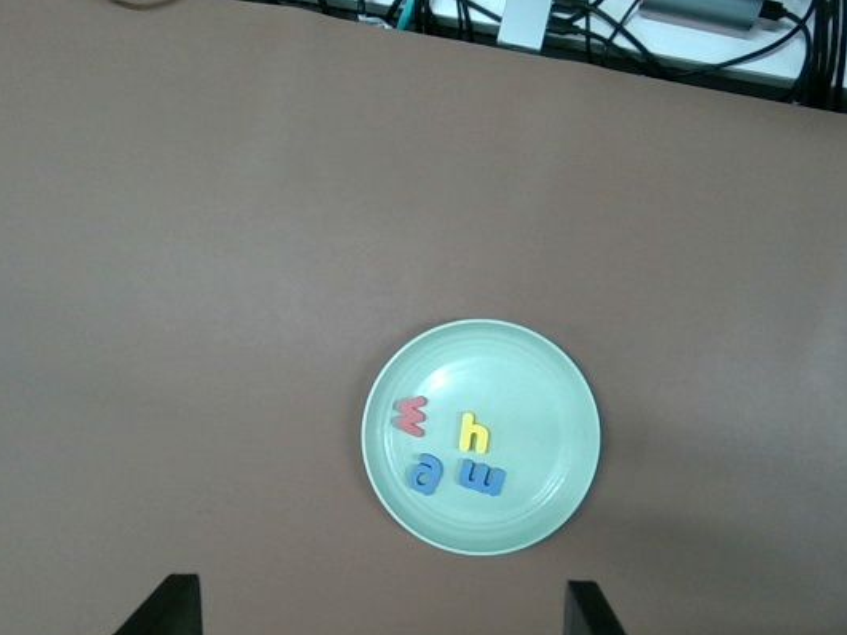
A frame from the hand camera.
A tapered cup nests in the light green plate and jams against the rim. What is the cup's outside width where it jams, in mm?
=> 188
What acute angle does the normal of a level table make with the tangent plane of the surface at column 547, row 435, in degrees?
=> 86
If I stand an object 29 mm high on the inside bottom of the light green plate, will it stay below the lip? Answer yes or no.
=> No
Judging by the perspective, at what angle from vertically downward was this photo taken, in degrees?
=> 6
